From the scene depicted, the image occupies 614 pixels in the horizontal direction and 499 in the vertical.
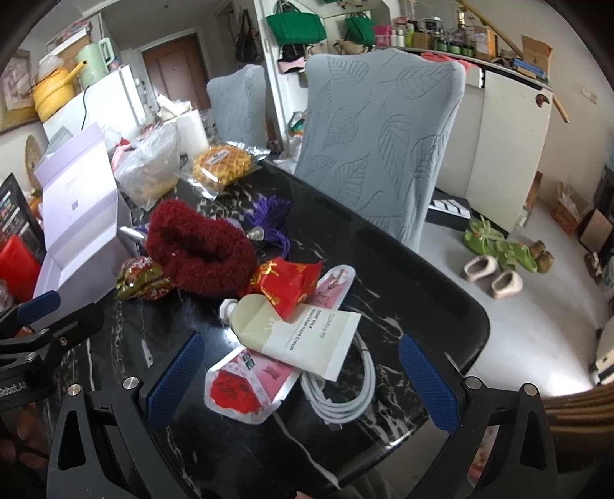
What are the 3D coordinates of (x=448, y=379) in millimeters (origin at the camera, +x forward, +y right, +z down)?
(65, 53, 42)

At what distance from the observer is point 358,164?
0.495 metres

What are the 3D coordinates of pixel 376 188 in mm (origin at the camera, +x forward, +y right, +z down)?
(472, 159, -158)

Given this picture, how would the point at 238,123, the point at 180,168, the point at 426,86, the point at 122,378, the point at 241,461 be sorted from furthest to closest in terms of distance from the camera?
1. the point at 238,123
2. the point at 180,168
3. the point at 426,86
4. the point at 122,378
5. the point at 241,461

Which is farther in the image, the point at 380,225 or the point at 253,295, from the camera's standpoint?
the point at 380,225

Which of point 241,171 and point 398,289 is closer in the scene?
point 398,289

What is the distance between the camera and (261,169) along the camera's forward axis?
38.7 centimetres

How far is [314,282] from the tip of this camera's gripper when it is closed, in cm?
5.7

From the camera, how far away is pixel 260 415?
0.390 feet

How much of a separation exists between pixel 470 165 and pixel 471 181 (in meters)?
0.102

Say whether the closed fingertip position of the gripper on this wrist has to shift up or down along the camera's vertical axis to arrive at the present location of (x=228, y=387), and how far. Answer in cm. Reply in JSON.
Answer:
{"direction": "down", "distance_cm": 5.1}

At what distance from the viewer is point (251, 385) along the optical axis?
5.52 inches

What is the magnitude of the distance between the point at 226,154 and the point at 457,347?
38.4 centimetres

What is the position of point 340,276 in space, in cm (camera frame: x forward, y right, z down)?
(20.4, 3.4, 1.2)

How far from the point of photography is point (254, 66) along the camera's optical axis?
1.655 ft

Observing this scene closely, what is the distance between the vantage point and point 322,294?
192 millimetres

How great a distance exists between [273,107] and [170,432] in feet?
7.391

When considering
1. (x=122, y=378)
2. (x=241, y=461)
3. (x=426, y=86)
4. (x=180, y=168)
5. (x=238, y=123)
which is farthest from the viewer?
(x=238, y=123)

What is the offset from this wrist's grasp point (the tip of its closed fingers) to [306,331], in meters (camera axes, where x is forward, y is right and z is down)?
(0.023, 0.002, 0.009)

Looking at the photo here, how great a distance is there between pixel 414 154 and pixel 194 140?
42.2 cm

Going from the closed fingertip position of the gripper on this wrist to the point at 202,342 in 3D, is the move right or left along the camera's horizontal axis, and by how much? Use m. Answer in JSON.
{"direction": "left", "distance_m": 0.050}

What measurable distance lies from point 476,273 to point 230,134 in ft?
4.118

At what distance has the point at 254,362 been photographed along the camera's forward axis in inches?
6.07

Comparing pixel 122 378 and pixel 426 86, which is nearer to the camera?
pixel 122 378

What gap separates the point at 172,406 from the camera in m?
0.068

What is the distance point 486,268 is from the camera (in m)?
0.923

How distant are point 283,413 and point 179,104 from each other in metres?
0.688
